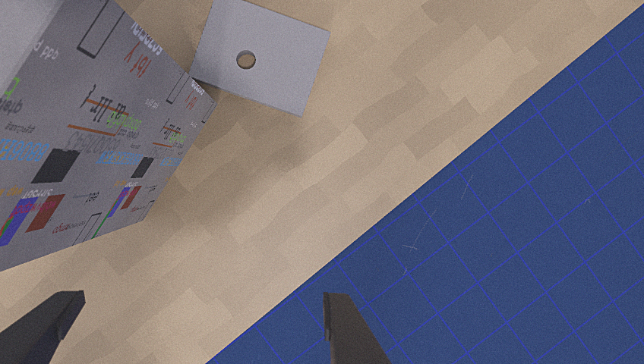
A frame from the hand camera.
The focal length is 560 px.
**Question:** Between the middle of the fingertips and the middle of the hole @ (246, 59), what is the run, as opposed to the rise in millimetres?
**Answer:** 103 millimeters.

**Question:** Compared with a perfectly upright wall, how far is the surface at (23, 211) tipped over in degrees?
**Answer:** 0 deg.

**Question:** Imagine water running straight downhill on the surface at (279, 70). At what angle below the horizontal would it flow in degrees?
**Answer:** 0 deg.

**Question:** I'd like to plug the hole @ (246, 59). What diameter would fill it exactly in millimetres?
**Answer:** 12 millimeters.

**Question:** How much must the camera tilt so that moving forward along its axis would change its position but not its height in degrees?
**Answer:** 86 deg.

